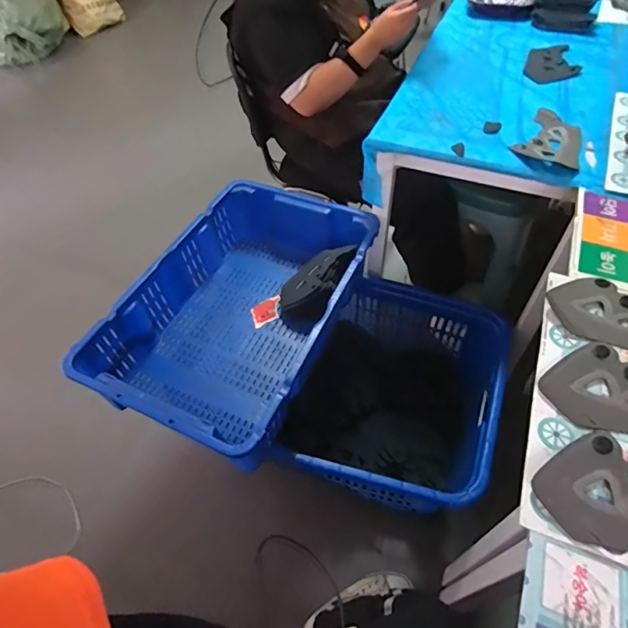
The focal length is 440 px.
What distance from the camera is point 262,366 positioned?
102.1cm

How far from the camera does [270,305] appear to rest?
1.126 meters

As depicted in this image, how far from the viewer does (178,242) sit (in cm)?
104.9

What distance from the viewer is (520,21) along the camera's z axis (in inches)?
51.43

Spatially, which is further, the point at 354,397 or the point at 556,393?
the point at 354,397

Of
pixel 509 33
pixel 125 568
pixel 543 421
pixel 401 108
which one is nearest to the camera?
pixel 543 421

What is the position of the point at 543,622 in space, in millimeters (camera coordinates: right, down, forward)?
(210, 282, 405)

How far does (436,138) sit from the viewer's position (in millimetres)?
921

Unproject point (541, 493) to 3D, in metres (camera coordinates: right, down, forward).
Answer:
(0.243, 0.193, 0.475)

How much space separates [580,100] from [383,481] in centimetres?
95.0

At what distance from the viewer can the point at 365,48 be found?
110.3cm

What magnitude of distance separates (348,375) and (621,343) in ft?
2.275

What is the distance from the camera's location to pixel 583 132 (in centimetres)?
90.9

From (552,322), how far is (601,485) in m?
0.224

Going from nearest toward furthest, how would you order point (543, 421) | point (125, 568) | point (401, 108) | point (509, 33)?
point (543, 421) → point (401, 108) → point (125, 568) → point (509, 33)

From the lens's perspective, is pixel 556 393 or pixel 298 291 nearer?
pixel 556 393

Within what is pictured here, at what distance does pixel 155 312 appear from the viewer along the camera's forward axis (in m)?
1.062

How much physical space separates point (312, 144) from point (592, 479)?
1108 millimetres

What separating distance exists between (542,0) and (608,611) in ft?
4.990

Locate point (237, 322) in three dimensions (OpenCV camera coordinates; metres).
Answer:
(-0.191, 0.020, 1.104)

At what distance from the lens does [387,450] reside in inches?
44.63

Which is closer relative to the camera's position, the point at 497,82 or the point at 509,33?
the point at 497,82

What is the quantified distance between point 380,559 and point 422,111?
109.2cm
